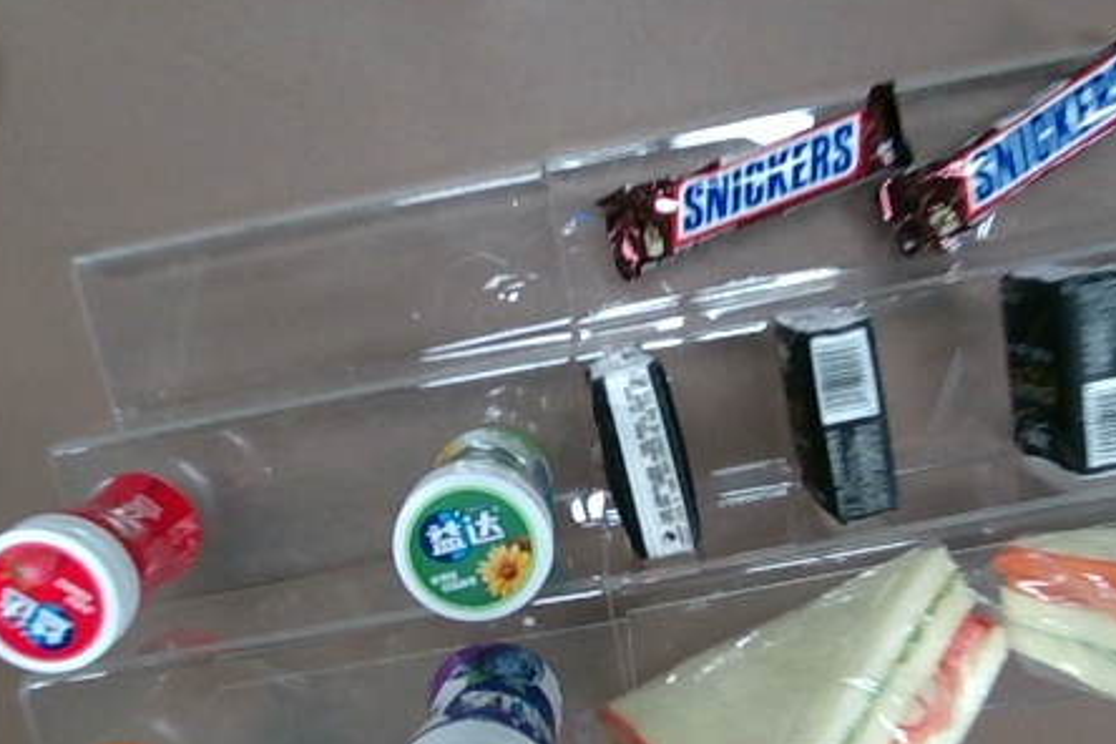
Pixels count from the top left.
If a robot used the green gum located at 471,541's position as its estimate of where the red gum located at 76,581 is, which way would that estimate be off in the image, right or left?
right
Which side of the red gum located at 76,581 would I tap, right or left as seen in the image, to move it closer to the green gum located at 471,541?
left
